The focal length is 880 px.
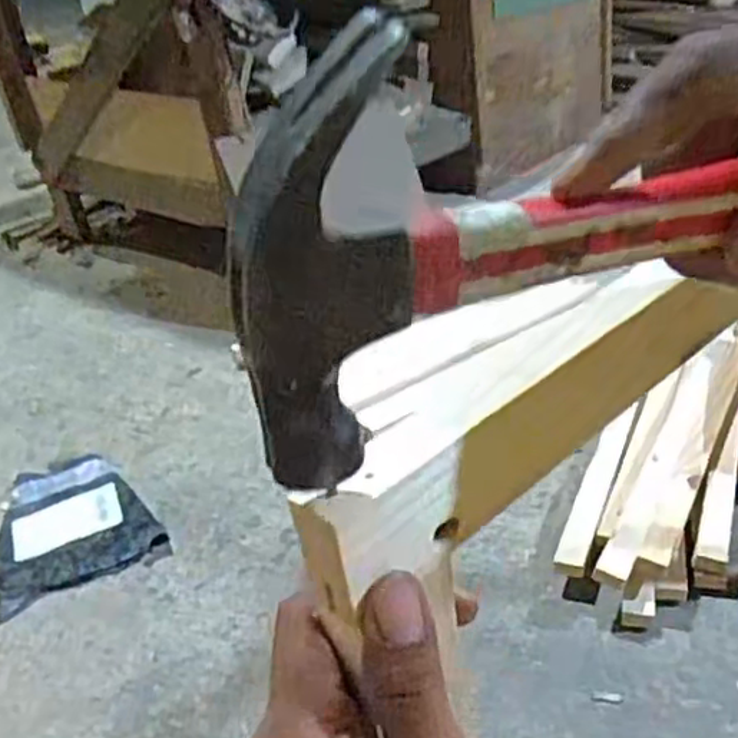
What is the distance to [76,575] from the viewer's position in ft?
4.129

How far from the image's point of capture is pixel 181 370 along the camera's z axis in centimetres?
171.1

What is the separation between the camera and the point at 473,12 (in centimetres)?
241.0

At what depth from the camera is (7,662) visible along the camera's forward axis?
1.129 metres

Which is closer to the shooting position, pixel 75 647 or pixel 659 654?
pixel 659 654

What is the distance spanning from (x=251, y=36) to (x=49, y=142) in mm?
938

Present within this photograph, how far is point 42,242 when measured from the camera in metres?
2.501

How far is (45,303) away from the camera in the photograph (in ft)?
7.029

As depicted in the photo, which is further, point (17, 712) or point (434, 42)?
point (434, 42)

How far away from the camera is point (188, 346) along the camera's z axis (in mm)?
1855

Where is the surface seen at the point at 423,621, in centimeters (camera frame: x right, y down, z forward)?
(1.5, 6.8, 23.5)

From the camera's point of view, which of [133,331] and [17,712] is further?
[133,331]

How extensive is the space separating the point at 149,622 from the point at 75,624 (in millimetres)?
102

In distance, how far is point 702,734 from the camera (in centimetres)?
86.9

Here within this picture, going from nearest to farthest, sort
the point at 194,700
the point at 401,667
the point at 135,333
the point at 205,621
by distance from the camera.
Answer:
the point at 401,667, the point at 194,700, the point at 205,621, the point at 135,333

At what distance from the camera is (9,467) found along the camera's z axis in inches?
60.77

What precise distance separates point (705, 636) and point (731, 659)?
39mm

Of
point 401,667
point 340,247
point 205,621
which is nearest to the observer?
point 340,247

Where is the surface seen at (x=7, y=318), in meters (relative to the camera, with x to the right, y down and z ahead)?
(-0.823, -0.114, 2.106)

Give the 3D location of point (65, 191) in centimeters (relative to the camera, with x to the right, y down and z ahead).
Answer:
(-81.4, -47.9, 247.2)

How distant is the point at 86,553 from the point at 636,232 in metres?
1.206

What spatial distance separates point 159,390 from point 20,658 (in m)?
0.634

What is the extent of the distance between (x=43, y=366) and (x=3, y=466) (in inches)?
12.89
